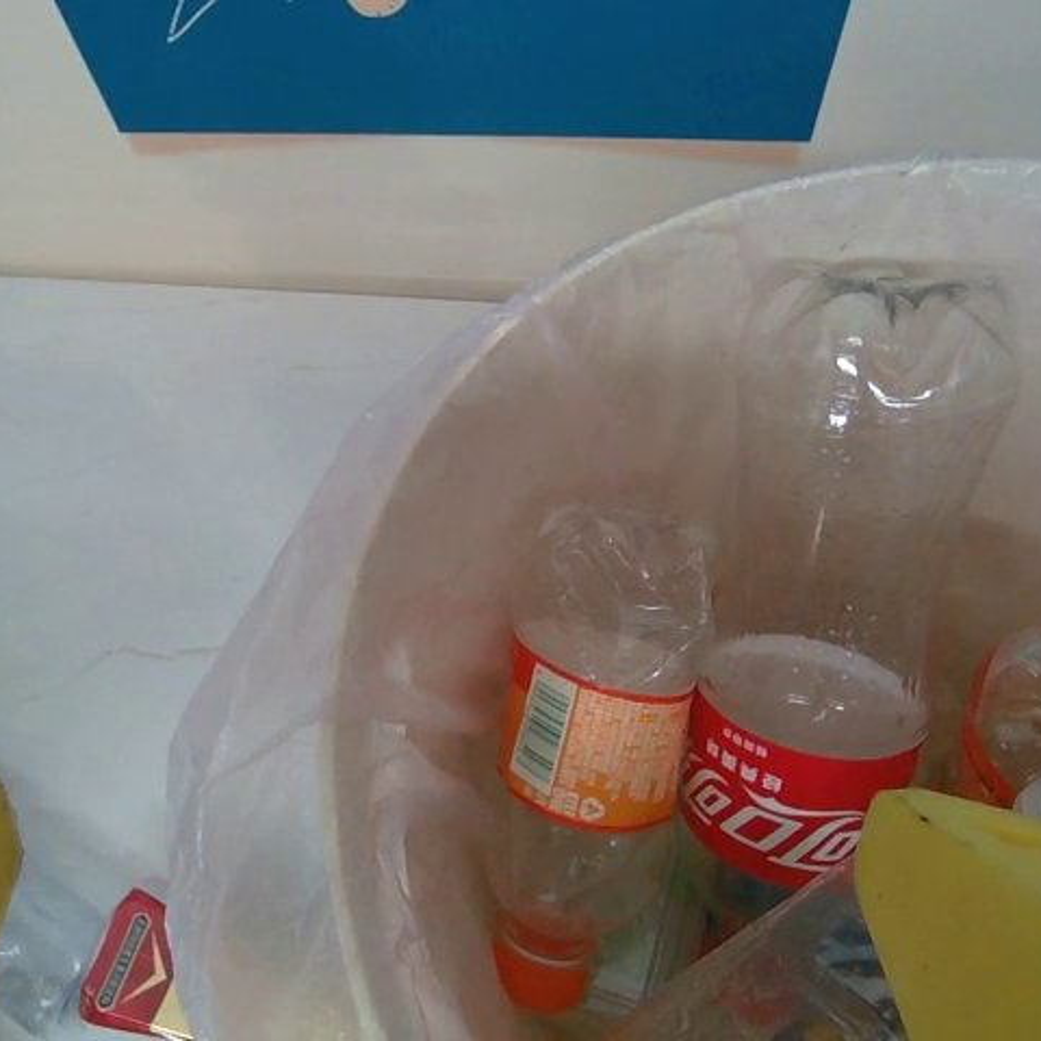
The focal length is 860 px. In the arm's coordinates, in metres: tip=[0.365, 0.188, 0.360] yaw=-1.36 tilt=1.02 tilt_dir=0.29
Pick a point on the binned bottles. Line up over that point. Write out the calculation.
Binned bottles: pixel (601, 738)
Spot straight below the gripper: (509, 959)
Offset right in the image ≈ 0.029 m
Offset up in the image ≈ 0.049 m
Image right, in the arm's axes = (cos(yaw), sin(yaw)) = (cos(-1.36), sin(-1.36)) = (0.209, -0.978)
Image up, in the arm's axes = (-sin(yaw), cos(yaw)) = (0.978, 0.209)
Move = offset right * image right + offset up * image up = 0.029 * (0.209, -0.978) + 0.049 * (0.978, 0.209) = (0.054, -0.018) m
Target = tip + move = (0.365, 0.188) + (0.054, -0.018) = (0.419, 0.170) m
Distance to move = sqrt(0.054^2 + (-0.018)^2) = 0.057 m
Lined up before moving (within 0.02 m)? 0.057 >= 0.02, so no
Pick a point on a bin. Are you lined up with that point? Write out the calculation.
Bin: pixel (432, 543)
Spot straight below the gripper: (509, 959)
Offset right in the image ≈ -0.009 m
Offset up in the image ≈ 0.078 m
Image right, in the arm's axes = (cos(yaw), sin(yaw)) = (cos(-1.36), sin(-1.36)) = (0.209, -0.978)
Image up, in the arm's axes = (-sin(yaw), cos(yaw)) = (0.978, 0.209)
Move = offset right * image right + offset up * image up = -0.009 * (0.209, -0.978) + 0.078 * (0.978, 0.209) = (0.074, 0.025) m
Target = tip + move = (0.365, 0.188) + (0.074, 0.025) = (0.439, 0.213) m
Distance to move = sqrt(0.074^2 + 0.025^2) = 0.078 m
Lined up (within 0.02 m)? 0.078 >= 0.02, so no
